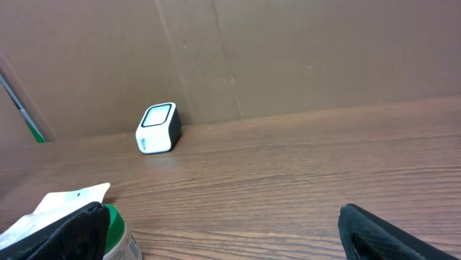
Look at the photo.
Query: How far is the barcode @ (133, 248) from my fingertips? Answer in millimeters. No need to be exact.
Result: 254 millimetres.
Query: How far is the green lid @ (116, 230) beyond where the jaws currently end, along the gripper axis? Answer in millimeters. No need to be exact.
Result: 119 millimetres.
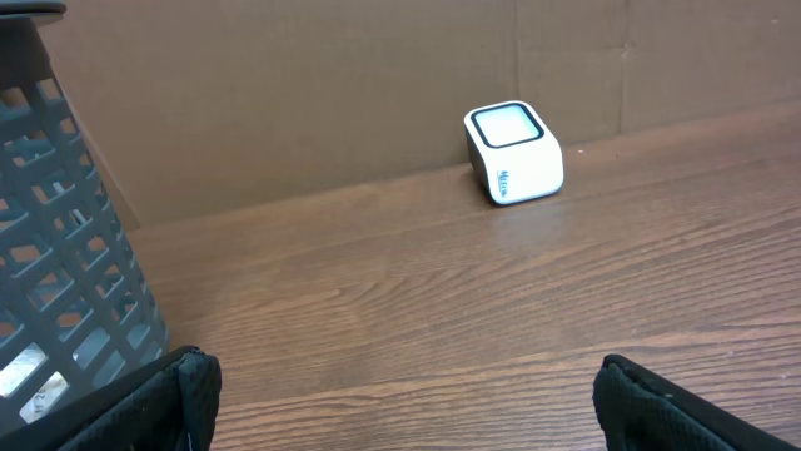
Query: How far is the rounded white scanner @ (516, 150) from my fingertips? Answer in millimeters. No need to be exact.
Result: 412 millimetres.
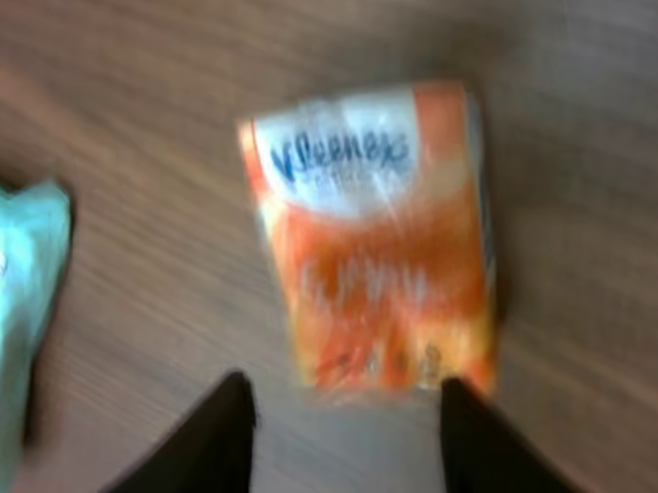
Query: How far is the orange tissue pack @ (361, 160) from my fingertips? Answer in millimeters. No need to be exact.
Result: 48 millimetres.
